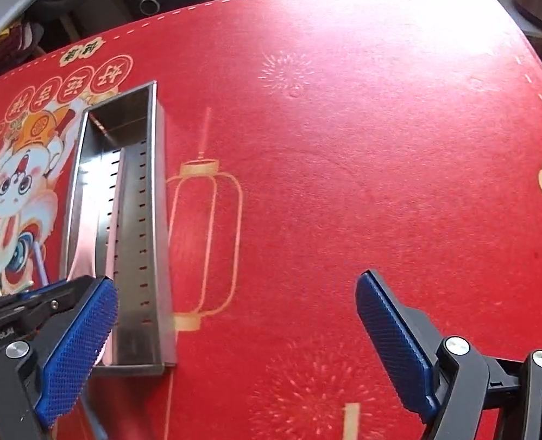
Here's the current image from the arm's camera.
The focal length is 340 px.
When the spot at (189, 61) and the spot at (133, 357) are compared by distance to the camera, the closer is the spot at (133, 357).
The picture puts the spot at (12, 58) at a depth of 65 centimeters.
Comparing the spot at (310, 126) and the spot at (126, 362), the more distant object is the spot at (310, 126).
